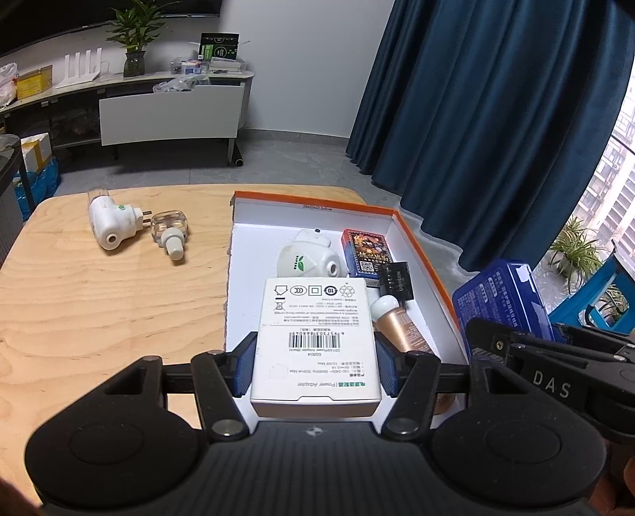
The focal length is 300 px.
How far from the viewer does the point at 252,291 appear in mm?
310

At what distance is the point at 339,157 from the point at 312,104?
371 millimetres

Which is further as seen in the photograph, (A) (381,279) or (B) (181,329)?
(A) (381,279)

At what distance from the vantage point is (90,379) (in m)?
0.190

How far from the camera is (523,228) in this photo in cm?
80.5

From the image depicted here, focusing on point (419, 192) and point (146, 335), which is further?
point (419, 192)

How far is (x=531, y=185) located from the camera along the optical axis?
2.617 ft

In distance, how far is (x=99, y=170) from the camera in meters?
1.085

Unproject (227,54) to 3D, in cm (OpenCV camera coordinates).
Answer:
(-44.3, -108.0, 113.9)

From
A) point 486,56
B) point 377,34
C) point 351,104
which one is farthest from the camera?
point 351,104

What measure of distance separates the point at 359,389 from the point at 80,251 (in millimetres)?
365

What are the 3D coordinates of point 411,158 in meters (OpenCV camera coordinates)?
(0.480, -0.568, 1.363)

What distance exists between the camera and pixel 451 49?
943mm

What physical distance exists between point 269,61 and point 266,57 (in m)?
0.030

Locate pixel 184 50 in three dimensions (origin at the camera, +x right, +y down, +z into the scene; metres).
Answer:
(-0.675, -1.132, 1.095)

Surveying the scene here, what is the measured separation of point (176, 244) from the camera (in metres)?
0.303

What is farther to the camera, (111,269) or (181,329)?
(111,269)

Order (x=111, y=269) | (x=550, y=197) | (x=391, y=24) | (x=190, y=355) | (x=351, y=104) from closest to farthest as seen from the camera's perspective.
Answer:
(x=190, y=355), (x=111, y=269), (x=550, y=197), (x=391, y=24), (x=351, y=104)

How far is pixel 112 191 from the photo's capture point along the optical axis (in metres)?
0.385

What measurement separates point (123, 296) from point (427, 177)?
128.2 cm

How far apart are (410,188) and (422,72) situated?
1.895ft

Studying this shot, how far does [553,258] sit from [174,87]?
90.11 inches

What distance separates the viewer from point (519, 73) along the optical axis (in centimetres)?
69.2
